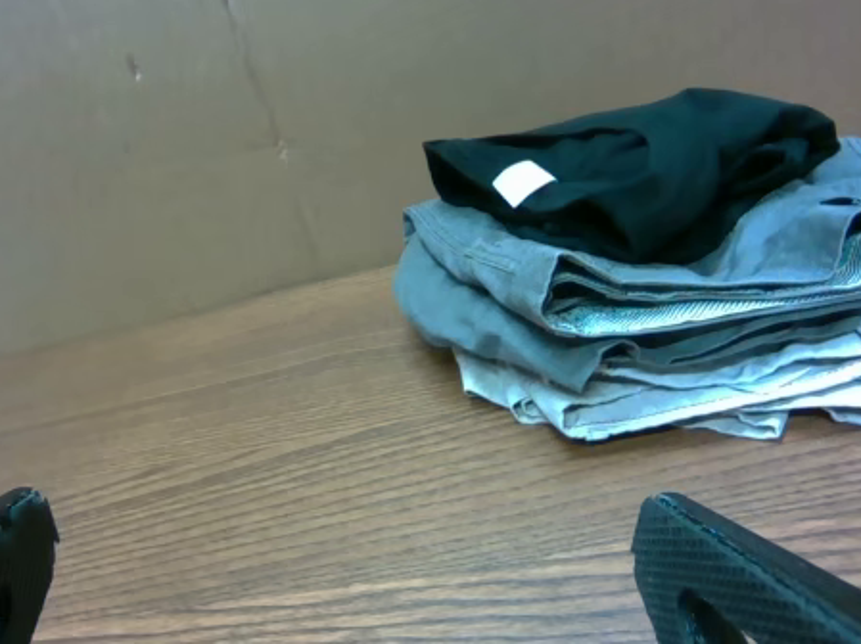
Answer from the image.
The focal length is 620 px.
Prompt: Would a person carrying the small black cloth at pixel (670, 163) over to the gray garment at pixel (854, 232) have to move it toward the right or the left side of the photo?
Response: Right.

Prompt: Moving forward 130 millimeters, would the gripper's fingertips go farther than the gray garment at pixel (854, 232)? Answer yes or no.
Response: No.

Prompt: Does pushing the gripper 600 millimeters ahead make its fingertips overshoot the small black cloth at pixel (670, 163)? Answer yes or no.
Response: Yes.

